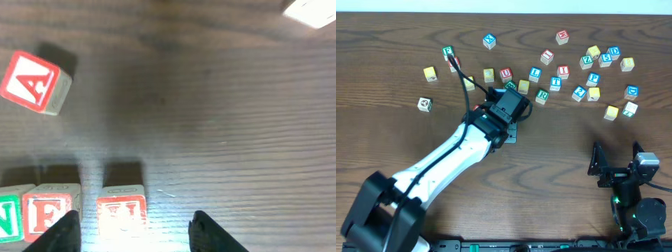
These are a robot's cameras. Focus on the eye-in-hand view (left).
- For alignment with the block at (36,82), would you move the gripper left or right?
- Going by the photo, left.
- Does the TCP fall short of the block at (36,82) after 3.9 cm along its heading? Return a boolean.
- True
